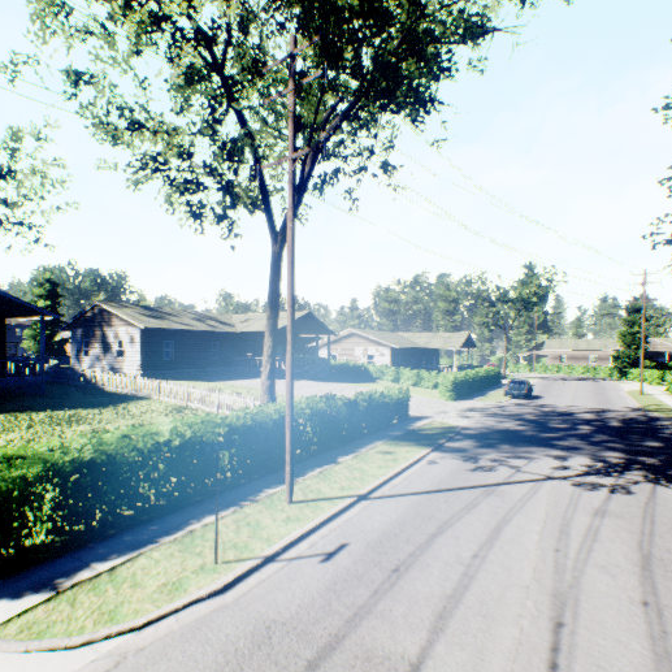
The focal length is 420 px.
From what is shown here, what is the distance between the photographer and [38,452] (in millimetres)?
7558

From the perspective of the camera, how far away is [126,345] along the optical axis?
3238 cm

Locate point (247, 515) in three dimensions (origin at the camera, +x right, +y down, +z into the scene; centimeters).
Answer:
(-215, 437, 970)

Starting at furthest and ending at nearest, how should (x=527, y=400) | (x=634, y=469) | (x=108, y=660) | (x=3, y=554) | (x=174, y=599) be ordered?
(x=527, y=400), (x=634, y=469), (x=3, y=554), (x=174, y=599), (x=108, y=660)

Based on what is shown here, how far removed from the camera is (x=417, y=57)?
16284 millimetres

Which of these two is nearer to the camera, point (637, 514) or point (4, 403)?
point (637, 514)

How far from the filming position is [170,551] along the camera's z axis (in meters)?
7.82

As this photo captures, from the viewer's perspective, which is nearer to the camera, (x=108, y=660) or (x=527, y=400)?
(x=108, y=660)

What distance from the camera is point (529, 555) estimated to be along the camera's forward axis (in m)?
8.35

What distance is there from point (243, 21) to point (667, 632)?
2052 cm

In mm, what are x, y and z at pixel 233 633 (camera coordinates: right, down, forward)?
(-1491, 4318, 5677)

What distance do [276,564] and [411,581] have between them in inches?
99.9

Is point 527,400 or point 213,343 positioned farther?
point 213,343

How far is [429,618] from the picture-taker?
246 inches

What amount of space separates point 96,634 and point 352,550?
186 inches

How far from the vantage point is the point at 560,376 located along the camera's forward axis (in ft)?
233

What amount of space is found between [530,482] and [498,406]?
19077 mm

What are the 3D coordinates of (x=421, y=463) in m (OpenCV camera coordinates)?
(3.12, 4.75, 15.18)

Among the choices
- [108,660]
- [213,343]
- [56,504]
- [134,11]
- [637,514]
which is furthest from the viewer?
[213,343]

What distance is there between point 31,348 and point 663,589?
6752cm

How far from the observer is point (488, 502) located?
37.1 feet

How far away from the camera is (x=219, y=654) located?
17.3ft

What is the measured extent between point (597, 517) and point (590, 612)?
4618 mm
